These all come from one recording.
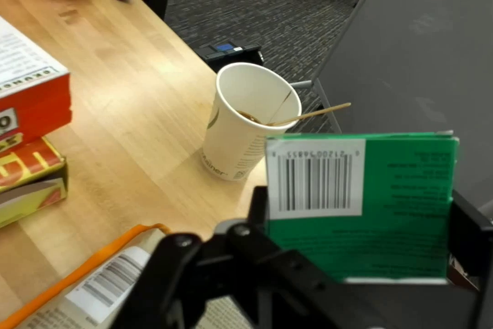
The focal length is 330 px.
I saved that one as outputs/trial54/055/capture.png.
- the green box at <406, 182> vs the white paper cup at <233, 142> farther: the white paper cup
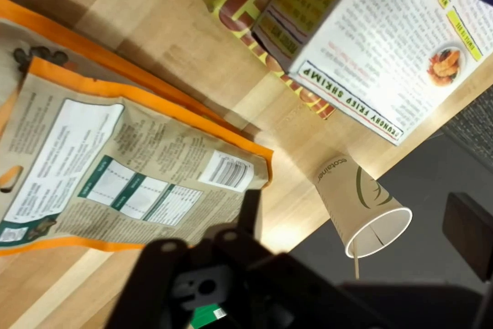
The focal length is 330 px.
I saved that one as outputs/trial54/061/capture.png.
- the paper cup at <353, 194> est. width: 0.075 m
